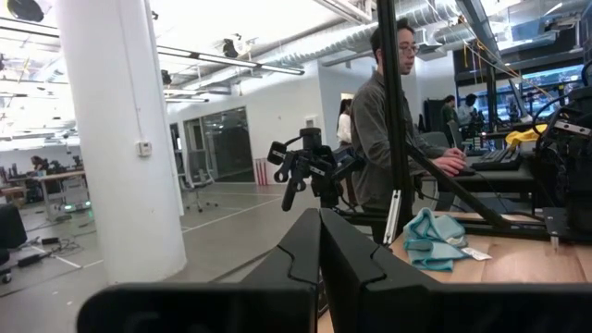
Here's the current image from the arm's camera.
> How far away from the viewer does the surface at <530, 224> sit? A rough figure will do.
0.7 m
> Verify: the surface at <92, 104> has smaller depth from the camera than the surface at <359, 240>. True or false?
false
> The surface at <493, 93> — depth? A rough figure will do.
4.8 m
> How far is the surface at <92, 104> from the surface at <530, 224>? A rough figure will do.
2.7 m
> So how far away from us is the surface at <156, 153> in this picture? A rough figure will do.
2.7 m
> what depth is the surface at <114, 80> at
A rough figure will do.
2.4 m
